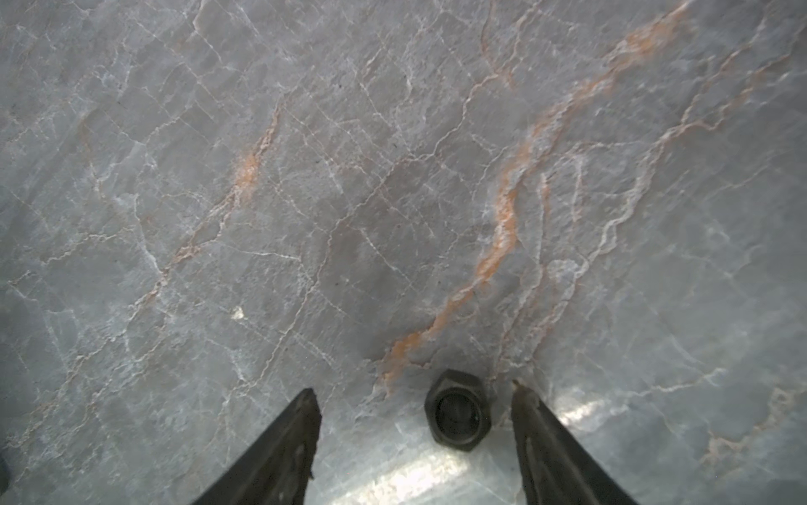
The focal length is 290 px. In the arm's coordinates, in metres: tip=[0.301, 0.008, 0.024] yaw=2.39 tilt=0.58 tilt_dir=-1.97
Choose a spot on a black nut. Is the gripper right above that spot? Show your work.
Black nut: pixel (458, 409)
Spot straight below the gripper: (419, 386)
Error right in the picture ~ 0.015 m
Error up in the picture ~ -0.004 m
Picture right, in the arm's axes = (cos(yaw), sin(yaw)) = (cos(2.39), sin(2.39)) = (-0.731, 0.683)
Picture up, in the arm's axes = (-sin(yaw), cos(yaw)) = (-0.683, -0.731)
Move = error right * picture right + error up * picture up = 0.015 * (-0.731, 0.683) + (-0.004) * (-0.683, -0.731) = (-0.008, 0.013) m
New position = tip + move = (0.301, 0.008) + (-0.008, 0.013) = (0.293, 0.021) m
Distance to move = sqrt((-0.008)**2 + 0.013**2) = 0.015 m
Lined up (within 0.02 m)? 0.015 < 0.02, so yes
